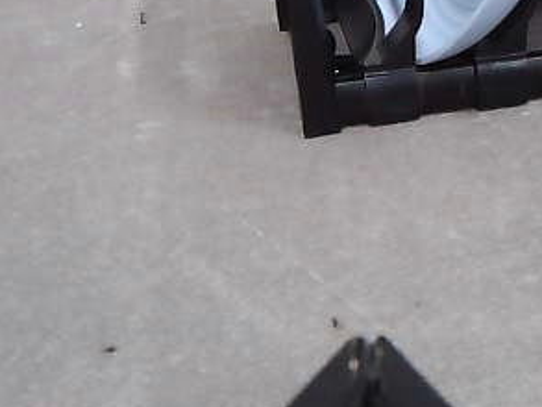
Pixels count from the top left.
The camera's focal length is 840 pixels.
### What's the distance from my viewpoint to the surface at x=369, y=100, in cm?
36.1 cm

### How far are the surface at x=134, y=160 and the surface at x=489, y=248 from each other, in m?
0.157 m

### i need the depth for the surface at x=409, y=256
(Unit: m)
0.296 m

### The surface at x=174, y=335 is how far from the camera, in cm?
28.0 cm

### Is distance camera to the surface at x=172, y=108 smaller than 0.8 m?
yes

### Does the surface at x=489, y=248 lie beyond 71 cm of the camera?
no

